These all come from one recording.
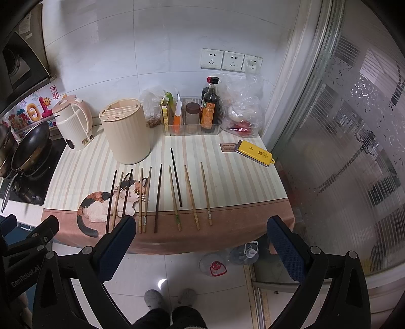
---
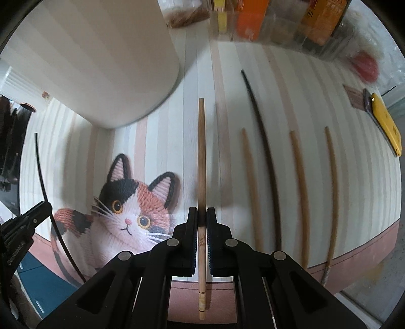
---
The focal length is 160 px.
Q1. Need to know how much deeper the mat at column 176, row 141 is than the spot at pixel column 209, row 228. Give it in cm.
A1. 7.7

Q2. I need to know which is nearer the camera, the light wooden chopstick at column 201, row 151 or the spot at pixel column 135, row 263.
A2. spot at pixel column 135, row 263

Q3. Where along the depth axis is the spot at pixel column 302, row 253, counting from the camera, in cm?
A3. 14.6

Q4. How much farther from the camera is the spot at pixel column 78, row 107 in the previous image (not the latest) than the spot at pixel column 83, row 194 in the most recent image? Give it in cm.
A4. 27.9

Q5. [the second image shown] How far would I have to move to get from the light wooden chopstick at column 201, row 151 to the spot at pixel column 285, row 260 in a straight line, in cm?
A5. 10.1

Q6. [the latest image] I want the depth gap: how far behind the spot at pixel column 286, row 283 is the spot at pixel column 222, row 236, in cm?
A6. 4.0

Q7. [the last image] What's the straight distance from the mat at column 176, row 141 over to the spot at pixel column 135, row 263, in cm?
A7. 13.5

